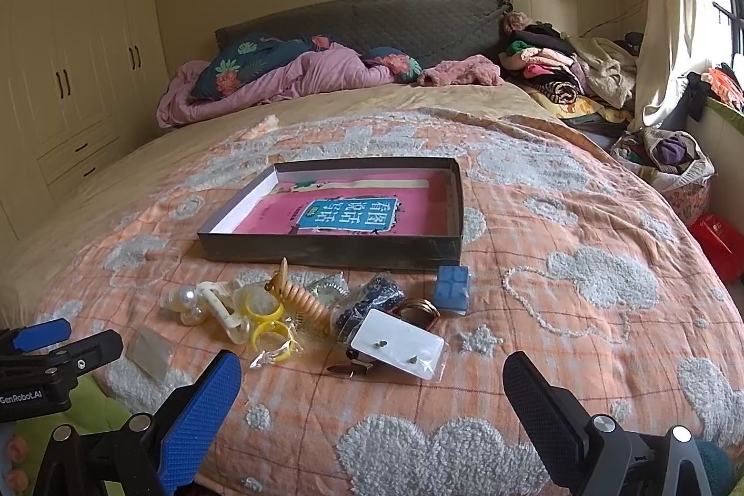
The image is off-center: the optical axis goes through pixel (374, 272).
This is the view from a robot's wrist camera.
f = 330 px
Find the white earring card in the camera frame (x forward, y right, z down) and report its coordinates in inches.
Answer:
9.2, 0.8, 2.3
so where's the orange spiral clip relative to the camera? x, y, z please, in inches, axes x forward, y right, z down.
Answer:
10.8, -2.4, 1.2
